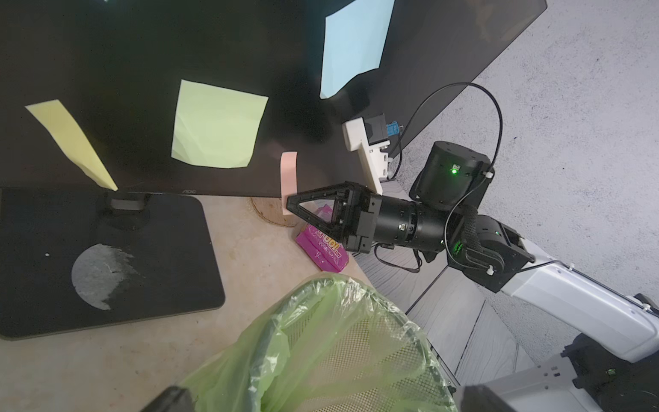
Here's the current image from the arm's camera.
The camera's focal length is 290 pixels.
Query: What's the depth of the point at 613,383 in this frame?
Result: Its depth is about 36.2 centimetres.
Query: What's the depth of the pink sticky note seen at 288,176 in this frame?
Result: Its depth is about 36.2 centimetres.
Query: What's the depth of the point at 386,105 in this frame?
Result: Its depth is about 36.5 centimetres.
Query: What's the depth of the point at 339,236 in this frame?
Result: Its depth is about 33.7 centimetres.
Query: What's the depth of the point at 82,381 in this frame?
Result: Its depth is about 28.9 centimetres.
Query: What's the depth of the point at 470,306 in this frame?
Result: Its depth is about 76.6 centimetres.
